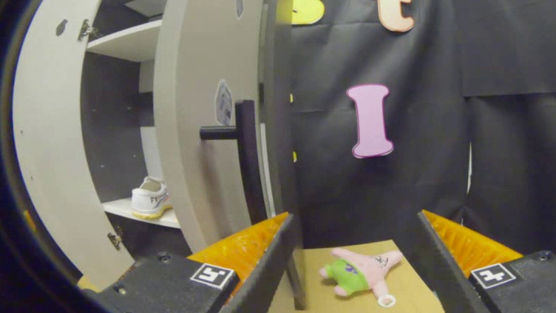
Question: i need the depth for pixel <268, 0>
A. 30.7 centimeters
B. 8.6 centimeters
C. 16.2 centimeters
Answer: A.

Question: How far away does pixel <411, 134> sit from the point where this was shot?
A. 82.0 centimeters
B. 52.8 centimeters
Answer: A.

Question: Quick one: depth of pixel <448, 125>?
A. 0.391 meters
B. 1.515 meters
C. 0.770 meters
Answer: C.

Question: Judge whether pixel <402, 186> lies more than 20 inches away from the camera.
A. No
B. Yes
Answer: B.

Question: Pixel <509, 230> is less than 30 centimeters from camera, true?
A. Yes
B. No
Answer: B.

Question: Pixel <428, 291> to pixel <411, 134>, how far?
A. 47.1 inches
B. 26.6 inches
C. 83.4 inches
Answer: B.

